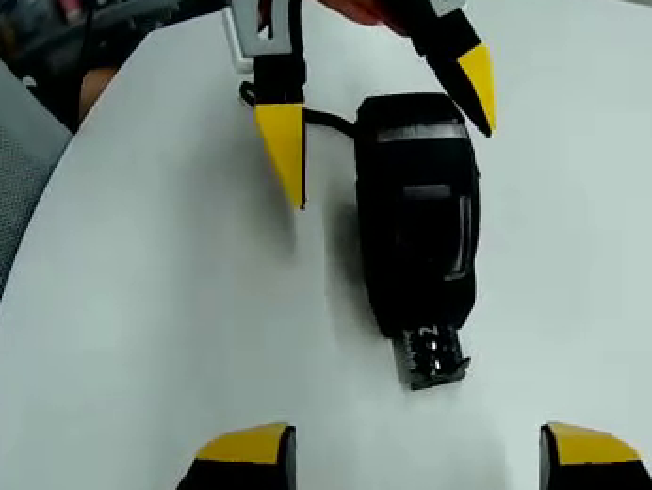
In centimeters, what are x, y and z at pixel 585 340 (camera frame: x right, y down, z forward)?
(12.2, 4.8, 15.9)

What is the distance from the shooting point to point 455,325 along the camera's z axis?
6.30 inches

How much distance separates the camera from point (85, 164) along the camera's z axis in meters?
0.312

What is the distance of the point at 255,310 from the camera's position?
0.655 feet

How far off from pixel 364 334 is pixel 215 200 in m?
0.133

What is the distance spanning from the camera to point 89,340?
0.204 meters

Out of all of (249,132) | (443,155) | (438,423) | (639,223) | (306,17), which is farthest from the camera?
(306,17)

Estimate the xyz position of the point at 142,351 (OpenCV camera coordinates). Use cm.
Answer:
(-10.2, 5.5, 19.5)

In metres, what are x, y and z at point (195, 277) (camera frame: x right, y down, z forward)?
(-0.075, 0.018, 0.217)

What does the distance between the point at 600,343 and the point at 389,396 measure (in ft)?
0.349

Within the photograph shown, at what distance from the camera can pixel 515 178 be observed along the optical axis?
0.228m

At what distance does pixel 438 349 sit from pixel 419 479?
0.184 feet

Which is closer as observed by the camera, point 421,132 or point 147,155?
point 421,132

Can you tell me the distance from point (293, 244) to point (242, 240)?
3.1 centimetres

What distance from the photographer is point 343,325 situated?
0.187m

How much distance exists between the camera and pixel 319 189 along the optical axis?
0.243m

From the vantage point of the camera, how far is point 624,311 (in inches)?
6.38

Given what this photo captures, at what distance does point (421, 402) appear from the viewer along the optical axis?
0.521 feet

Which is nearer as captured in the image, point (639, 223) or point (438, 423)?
point (438, 423)

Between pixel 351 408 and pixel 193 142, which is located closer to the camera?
pixel 351 408

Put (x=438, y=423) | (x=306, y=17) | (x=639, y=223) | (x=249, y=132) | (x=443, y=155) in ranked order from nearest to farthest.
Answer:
(x=443, y=155) → (x=438, y=423) → (x=639, y=223) → (x=249, y=132) → (x=306, y=17)

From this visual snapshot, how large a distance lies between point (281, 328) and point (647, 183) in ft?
0.846

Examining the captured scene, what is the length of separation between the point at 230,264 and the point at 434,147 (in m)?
0.133
